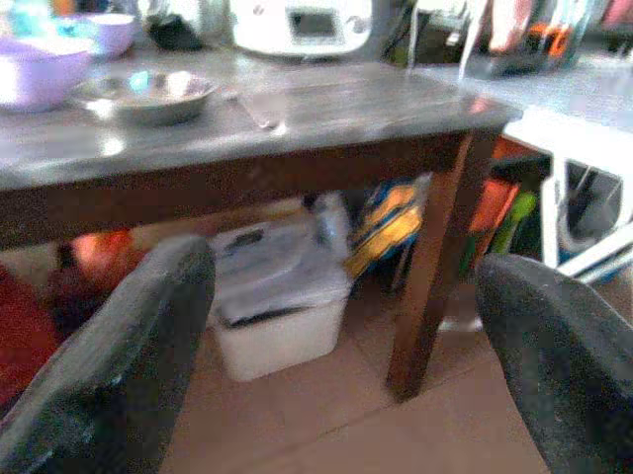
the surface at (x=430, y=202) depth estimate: 669 mm
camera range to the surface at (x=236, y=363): 933 mm
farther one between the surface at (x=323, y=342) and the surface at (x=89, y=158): the surface at (x=323, y=342)
